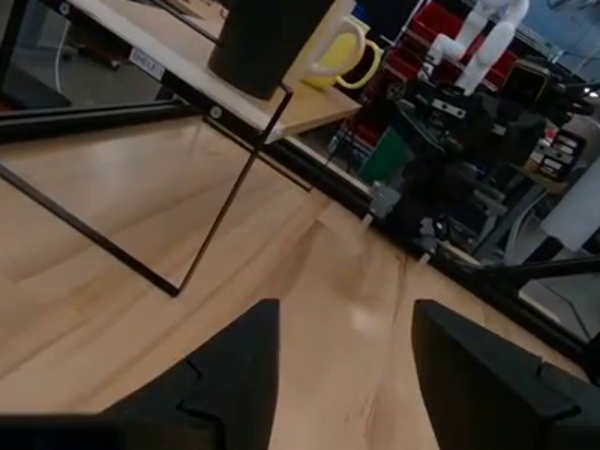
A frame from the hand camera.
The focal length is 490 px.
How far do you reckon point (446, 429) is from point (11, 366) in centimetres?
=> 25.3
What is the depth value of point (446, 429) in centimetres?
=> 8.5
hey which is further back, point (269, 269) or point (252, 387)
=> point (269, 269)
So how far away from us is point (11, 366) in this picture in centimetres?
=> 25.8
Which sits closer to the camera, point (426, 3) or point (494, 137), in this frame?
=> point (494, 137)
